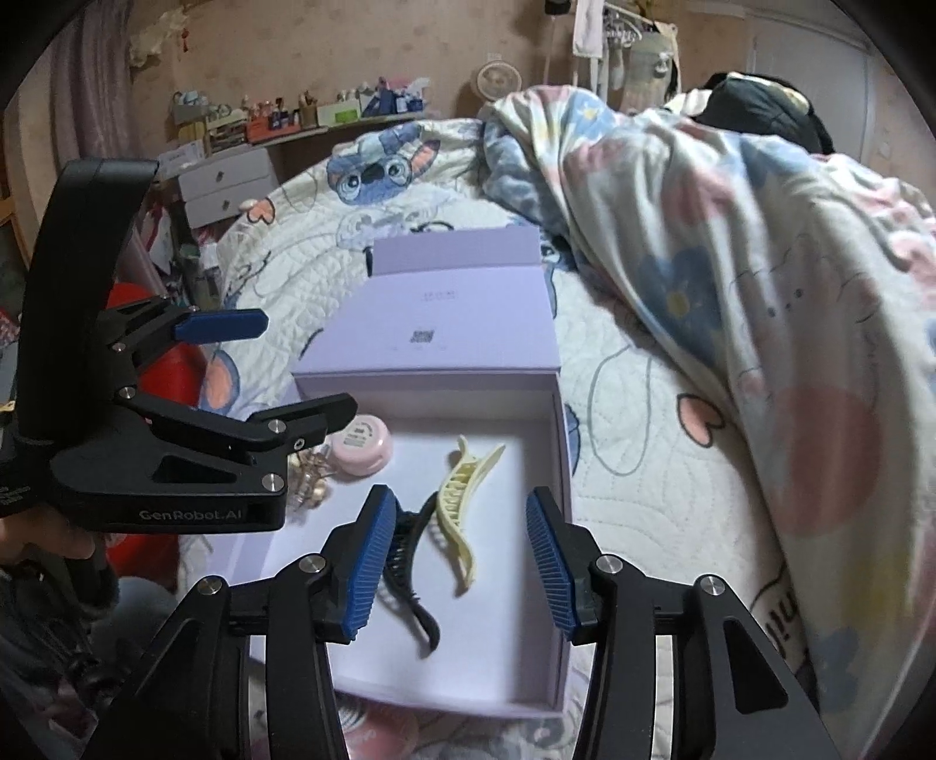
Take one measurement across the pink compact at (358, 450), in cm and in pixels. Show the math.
True span ≈ 5.1 cm
Opposite edges: (336, 467), (387, 428)
Apparent span = √((387 - 336)² + (467 - 428)²) = 64 px
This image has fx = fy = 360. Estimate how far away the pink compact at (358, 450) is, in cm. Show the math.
Distance = focal length · true span / apparent span = 360 · 5.1 / 64 = 28.7 cm
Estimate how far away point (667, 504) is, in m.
0.23
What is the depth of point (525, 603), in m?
0.20
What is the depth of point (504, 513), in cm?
24.3
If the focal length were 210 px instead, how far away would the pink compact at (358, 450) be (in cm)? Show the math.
Distance = focal length · true span / apparent span = 210 · 5.1 / 64 = 16.7 cm
